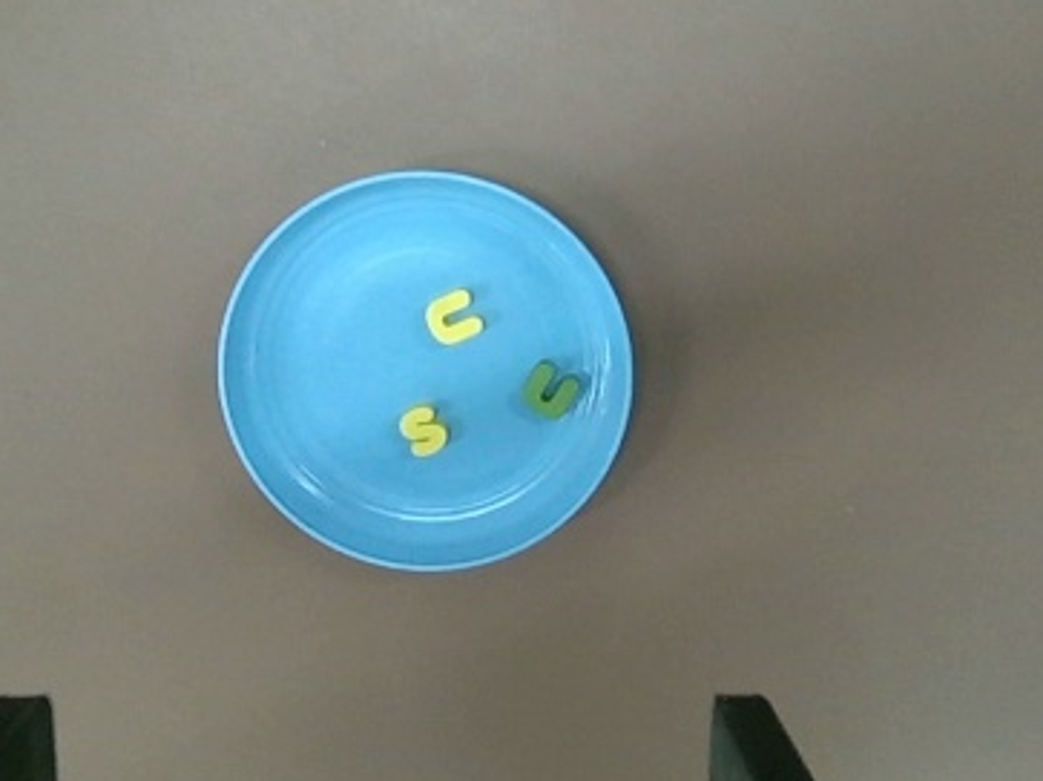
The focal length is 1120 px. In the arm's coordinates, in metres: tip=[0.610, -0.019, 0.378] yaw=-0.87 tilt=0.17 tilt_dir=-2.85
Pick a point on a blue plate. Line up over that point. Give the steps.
Blue plate: pixel (320, 377)
Spot straight below the gripper: (487, 239)
Offset right in the picture ≈ -0.084 m
Offset up in the picture ≈ -0.068 m
Picture right, in the arm's axes = (cos(yaw), sin(yaw)) = (cos(-0.87), sin(-0.87)) = (0.645, -0.764)
Picture up, in the arm's axes = (-sin(yaw), cos(yaw)) = (0.764, 0.645)
Move = offset right × picture right + offset up × picture up = -0.084 × (0.645, -0.764) + (-0.068) × (0.764, 0.645) = (-0.106, 0.020) m
Target = tip + move = (0.610, -0.019) + (-0.106, 0.020) = (0.504, 0.001) m
Distance to move = √((-0.106)² + 0.020²) = 0.108 m
Lined up before moving (within 0.02 m)? 0.108 ≥ 0.02, so no
